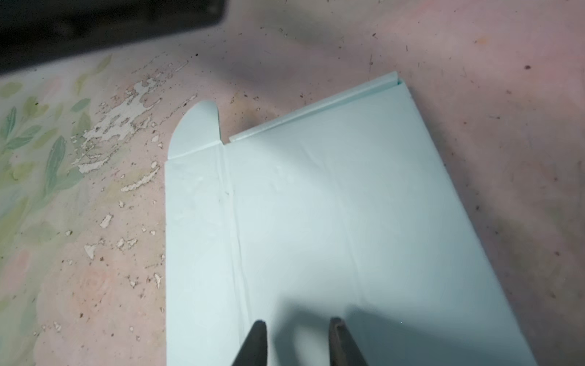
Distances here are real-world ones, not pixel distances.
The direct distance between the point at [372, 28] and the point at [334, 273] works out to 186 millimetres.
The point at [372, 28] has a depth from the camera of 203 millimetres.
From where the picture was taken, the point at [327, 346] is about 102 millimetres away.
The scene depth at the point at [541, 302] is 115 millimetres.
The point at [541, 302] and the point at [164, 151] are 267 millimetres apart.
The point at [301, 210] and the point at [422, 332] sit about 69 millimetres from each other.
